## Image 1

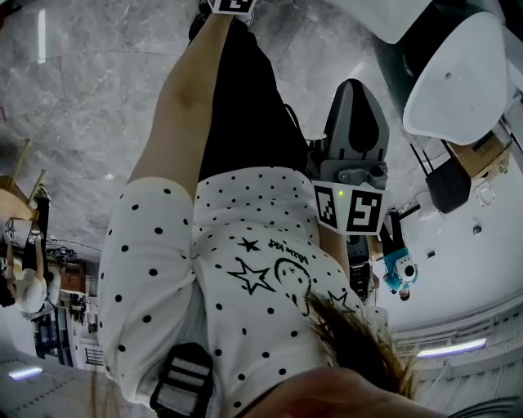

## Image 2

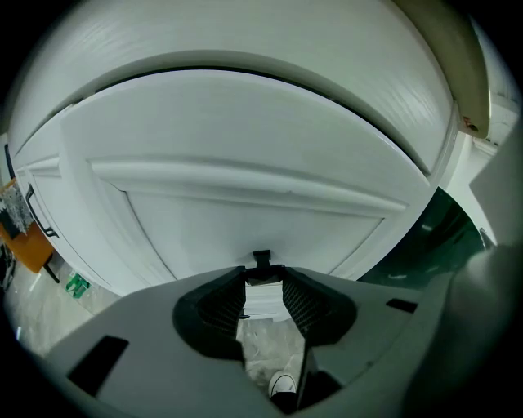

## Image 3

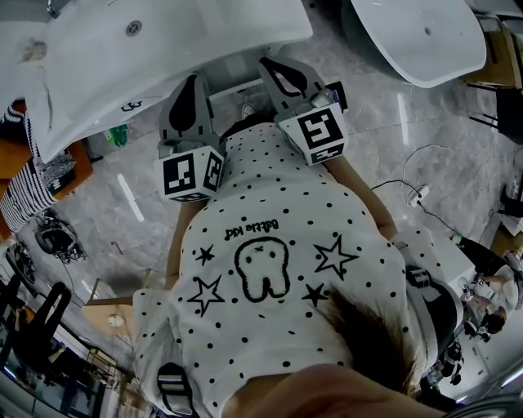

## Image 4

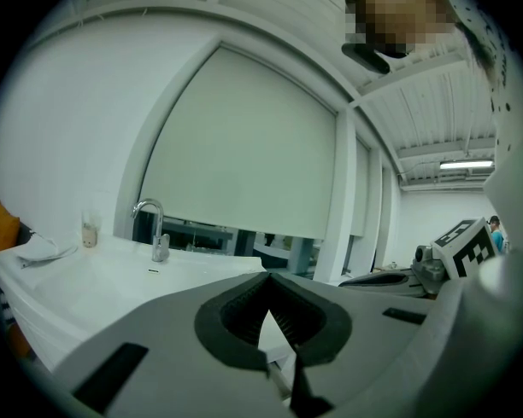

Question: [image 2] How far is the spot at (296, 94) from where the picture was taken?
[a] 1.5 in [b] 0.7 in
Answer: [a]

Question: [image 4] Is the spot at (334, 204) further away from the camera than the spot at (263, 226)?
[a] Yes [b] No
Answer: [a]

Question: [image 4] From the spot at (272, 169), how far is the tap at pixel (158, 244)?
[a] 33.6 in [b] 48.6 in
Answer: [a]

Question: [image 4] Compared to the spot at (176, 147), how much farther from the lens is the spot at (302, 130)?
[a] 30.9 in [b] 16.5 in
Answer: [b]

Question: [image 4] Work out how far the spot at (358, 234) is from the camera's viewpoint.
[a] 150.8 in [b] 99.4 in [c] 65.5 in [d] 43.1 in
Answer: [c]

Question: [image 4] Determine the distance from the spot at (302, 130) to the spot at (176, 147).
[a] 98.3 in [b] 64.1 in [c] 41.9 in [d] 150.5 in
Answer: [c]

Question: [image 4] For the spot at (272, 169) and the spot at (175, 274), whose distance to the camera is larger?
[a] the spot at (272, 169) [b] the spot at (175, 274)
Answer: [a]

